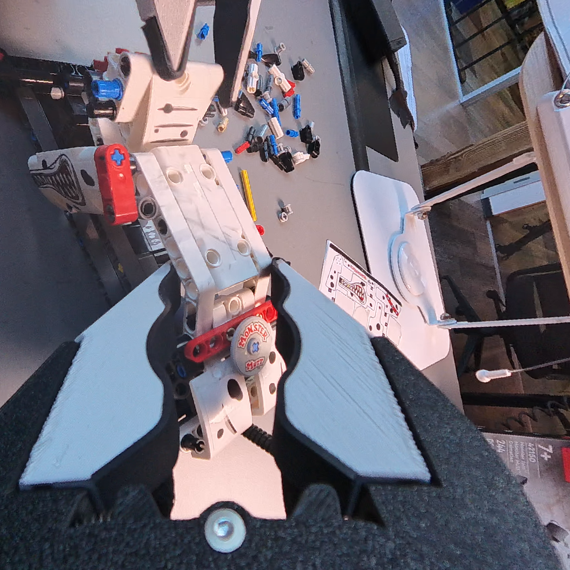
> Looking at this photo, what's the depth of the spot at pixel column 401, row 172?
50.6 cm.
> Looking at this photo, what's the depth of the spot at pixel column 344, row 441?
7.0 cm.
> Looking at this photo, what's the depth of the spot at pixel column 57, row 117?
16.8 cm.
> Looking at this photo, what's the depth of the spot at pixel column 275, row 35?
34.7 cm.
